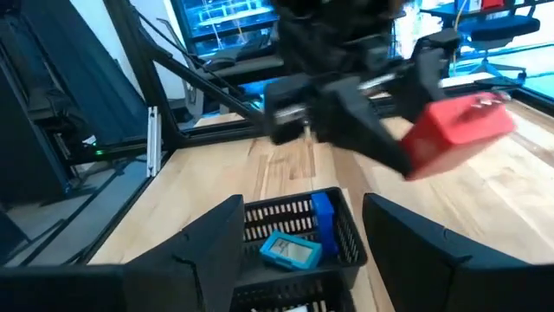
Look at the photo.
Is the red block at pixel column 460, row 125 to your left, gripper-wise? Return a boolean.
False
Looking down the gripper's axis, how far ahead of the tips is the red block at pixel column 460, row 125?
Approximately 2.1 inches.
